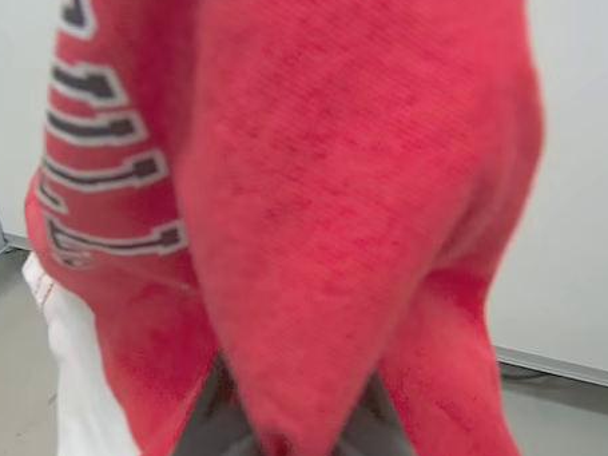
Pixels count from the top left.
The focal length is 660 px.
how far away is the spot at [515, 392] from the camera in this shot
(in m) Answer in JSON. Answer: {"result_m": 0.750}
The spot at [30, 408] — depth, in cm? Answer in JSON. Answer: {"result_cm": 71.5}
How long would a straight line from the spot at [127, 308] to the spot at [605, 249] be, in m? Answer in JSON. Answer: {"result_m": 0.589}
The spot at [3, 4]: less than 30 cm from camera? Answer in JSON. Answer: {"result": false}
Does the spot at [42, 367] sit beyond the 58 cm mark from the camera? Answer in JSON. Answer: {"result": true}
